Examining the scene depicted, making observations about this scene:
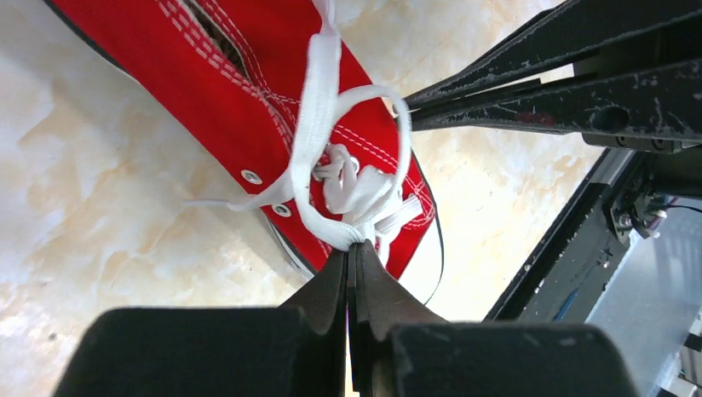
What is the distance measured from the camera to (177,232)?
17.0 centimetres

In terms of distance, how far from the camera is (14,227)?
13.8 centimetres

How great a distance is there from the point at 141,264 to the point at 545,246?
0.369 m

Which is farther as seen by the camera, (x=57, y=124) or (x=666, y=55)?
(x=57, y=124)

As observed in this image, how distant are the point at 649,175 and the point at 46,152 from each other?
0.536 meters

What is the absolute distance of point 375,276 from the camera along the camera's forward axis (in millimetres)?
100

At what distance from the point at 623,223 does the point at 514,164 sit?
216mm

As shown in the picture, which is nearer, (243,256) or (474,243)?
(243,256)

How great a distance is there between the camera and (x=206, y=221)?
17.7 cm

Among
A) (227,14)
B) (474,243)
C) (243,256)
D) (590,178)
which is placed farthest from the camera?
(590,178)

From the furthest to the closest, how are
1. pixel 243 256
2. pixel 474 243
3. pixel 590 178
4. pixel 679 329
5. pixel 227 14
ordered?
pixel 679 329, pixel 590 178, pixel 474 243, pixel 243 256, pixel 227 14

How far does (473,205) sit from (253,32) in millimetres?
214

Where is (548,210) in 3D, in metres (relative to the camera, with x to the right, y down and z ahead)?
(0.187, 0.012, 0.345)

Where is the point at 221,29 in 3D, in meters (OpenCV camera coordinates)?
(-0.040, -0.052, 0.114)

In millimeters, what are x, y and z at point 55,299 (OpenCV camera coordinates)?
(-121, 41, 150)

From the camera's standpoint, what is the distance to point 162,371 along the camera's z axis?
0.097 ft

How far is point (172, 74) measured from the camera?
0.102 metres

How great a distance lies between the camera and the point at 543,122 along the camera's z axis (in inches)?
4.63

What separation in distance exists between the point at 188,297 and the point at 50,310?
0.173 feet

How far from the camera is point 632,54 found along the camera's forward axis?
0.104 meters

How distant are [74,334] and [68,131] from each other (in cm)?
8.5

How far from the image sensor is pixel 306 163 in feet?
0.348
